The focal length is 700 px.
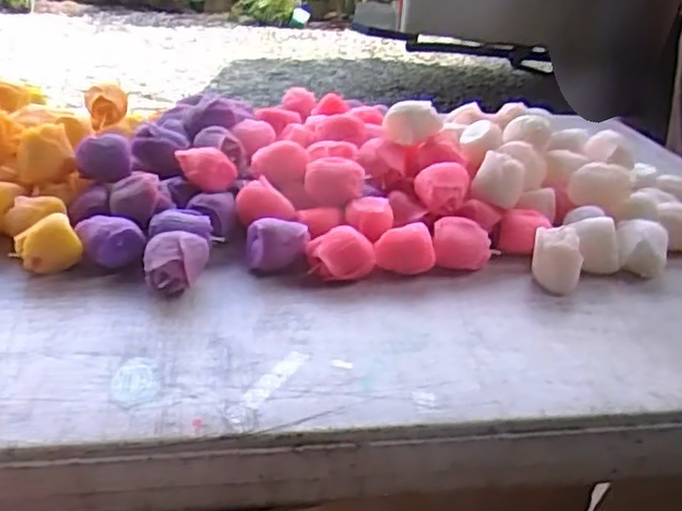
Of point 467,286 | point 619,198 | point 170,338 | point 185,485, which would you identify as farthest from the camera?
point 619,198

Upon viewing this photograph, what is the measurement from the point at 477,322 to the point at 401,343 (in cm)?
6.0

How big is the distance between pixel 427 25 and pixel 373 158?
2438 millimetres

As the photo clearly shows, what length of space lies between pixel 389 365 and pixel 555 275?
156mm

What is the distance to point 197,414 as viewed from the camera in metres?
0.363

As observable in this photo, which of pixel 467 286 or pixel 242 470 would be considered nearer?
pixel 242 470

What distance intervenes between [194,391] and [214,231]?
150 millimetres

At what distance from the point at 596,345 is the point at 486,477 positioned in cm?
11.8

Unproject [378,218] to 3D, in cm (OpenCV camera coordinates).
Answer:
(2.7, -2.6, 50.2)

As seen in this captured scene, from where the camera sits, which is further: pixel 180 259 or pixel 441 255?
pixel 441 255

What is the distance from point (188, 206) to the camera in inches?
19.93

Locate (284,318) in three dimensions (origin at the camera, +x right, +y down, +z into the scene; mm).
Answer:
(-35, 40, 442)

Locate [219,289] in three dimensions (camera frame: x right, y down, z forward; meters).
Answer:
(-0.081, 0.023, 0.469)

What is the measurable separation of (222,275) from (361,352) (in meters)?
0.126

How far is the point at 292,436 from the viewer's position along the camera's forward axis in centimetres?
35.5

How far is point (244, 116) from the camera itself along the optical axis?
61.4 cm

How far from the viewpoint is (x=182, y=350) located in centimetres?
40.5

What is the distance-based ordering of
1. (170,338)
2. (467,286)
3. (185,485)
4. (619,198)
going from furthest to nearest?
(619,198)
(467,286)
(170,338)
(185,485)

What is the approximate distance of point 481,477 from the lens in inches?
14.81

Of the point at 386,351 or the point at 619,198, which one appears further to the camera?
the point at 619,198

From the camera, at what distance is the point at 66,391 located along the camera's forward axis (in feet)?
1.216

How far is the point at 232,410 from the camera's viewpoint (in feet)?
1.202

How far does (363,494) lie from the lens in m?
0.373
